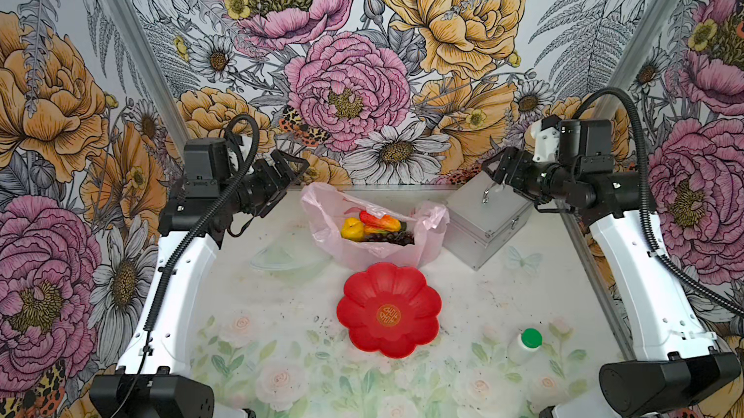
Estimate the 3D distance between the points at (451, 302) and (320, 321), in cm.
34.0
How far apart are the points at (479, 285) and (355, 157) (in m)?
0.54
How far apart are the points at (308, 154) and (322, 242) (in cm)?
46.0
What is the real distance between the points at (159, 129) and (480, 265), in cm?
95.8
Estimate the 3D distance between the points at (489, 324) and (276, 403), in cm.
53.6
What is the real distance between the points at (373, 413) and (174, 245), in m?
0.56
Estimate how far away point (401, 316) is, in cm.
95.0
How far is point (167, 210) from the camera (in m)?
0.51
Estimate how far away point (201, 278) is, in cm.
49.2
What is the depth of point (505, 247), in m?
1.09
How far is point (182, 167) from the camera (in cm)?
114.5
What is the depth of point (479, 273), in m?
1.04
